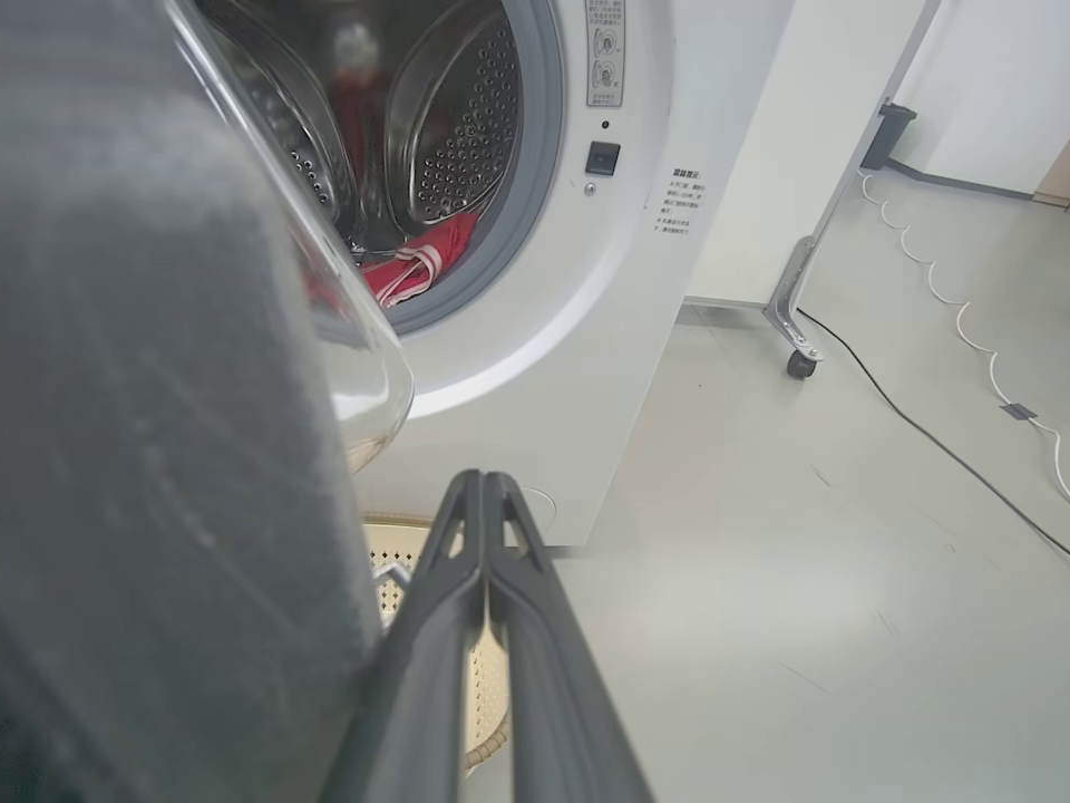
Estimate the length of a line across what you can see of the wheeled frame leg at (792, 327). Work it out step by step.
Physical size ≈ 24.8 cm
Edge pixels: (788, 261), (795, 377)
Size in the image = sqrt((795 - 788)^2 + (377 - 261)^2) = 116 px
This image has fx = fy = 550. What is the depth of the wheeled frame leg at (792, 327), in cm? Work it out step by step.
Distance = focal length * physical size / size in the image = 550 * 24.8 / 116 = 117.6 cm
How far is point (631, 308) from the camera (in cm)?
44.5
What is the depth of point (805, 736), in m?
0.557
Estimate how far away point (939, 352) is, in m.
1.299
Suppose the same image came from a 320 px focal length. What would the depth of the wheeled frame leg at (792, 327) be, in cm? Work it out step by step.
Distance = focal length * physical size / size in the image = 320 * 24.8 / 116 = 68.4 cm
